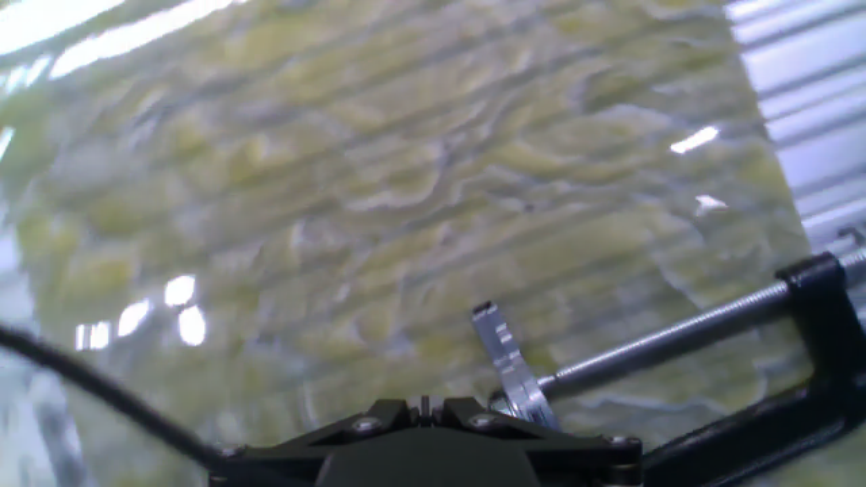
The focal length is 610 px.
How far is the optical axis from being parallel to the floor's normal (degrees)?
~5 deg
